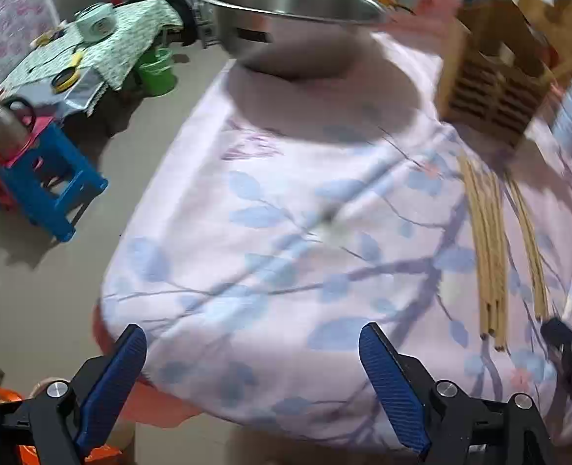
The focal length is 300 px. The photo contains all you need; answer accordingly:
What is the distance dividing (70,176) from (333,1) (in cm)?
154.2

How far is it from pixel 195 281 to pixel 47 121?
1158mm

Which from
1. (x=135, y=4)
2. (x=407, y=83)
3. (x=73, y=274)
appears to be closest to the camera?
(x=407, y=83)

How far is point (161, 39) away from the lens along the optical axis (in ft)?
5.612

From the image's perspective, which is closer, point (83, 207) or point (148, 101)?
point (83, 207)

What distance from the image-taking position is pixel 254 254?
0.243 m

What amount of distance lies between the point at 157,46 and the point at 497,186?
6.535 ft

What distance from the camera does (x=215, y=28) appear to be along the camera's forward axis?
1.085ft

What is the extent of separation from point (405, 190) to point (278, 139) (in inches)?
5.66

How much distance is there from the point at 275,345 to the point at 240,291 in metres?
0.050

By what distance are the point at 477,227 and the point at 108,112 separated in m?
1.873

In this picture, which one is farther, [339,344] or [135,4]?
[135,4]

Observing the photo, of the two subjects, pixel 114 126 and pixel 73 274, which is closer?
pixel 73 274

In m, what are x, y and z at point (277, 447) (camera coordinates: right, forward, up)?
(-0.010, 0.744, -0.647)

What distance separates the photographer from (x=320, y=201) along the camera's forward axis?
0.899 ft

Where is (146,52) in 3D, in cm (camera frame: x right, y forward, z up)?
(-81.0, 145.1, 111.5)

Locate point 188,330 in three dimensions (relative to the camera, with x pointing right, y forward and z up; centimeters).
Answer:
(-6.9, 19.9, -7.0)

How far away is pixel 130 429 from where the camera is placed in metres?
0.739

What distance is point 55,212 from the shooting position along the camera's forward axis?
1.008 metres

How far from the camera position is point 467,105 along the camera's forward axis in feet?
1.046

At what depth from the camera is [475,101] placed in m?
0.309

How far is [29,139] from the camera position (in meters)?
0.797

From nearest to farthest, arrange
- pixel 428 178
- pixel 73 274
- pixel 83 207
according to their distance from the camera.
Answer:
pixel 428 178, pixel 73 274, pixel 83 207
